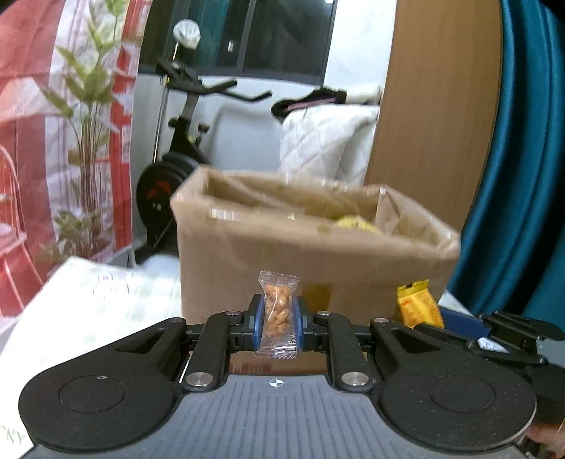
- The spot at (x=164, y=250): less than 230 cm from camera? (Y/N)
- Y
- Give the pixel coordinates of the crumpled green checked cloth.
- I can't spot any crumpled green checked cloth.
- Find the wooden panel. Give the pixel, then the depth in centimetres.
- (x=434, y=105), 48 cm
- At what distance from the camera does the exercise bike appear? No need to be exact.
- ~110 cm
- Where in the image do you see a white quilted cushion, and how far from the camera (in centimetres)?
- (x=328, y=140), 72 cm
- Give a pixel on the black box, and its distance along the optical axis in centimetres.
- I don't see the black box anywhere in the frame.
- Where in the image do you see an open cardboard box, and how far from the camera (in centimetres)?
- (x=310, y=254), 20 cm
